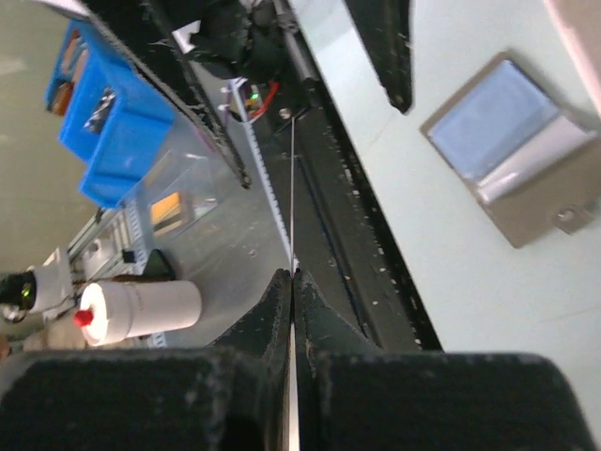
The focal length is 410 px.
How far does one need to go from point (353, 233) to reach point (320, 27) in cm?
27.7

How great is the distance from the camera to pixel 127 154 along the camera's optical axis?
71.9cm

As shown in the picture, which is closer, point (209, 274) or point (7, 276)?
point (209, 274)

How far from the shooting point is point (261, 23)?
0.563 metres

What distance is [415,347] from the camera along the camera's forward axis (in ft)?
1.395

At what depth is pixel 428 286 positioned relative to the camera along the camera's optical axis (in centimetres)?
42.2

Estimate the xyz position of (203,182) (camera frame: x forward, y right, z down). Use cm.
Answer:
(66.7, -16.1, -7.0)

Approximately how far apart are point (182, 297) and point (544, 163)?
1.688 feet

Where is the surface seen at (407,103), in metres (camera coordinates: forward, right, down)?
(0.174, 0.046, -0.052)

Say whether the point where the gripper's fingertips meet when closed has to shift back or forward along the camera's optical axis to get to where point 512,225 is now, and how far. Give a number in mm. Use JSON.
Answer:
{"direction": "forward", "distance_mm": 217}

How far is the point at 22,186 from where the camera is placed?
4.722 ft

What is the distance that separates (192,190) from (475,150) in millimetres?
457

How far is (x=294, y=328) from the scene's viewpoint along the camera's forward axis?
91 mm

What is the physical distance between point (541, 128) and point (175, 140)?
1.889 feet

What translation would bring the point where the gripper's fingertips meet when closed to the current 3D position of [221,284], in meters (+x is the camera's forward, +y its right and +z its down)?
(0.482, -0.122, 0.074)

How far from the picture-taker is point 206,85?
67.3 cm

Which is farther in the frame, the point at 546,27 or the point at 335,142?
the point at 335,142

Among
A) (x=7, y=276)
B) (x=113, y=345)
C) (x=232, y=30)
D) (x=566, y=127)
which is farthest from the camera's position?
(x=7, y=276)

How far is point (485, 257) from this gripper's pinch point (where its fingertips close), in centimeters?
29.8

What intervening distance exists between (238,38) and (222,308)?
38.4 cm

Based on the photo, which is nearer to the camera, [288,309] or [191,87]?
[288,309]

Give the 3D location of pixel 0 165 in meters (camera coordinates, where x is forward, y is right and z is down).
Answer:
(1.328, -1.006, -0.200)

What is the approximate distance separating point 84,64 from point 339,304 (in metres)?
0.648

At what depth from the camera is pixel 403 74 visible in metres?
0.163

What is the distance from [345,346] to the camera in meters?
0.079

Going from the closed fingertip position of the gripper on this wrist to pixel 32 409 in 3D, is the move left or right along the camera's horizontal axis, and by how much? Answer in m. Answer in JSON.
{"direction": "left", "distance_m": 0.019}

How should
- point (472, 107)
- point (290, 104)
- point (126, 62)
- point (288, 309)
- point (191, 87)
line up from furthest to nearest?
point (126, 62)
point (290, 104)
point (472, 107)
point (191, 87)
point (288, 309)
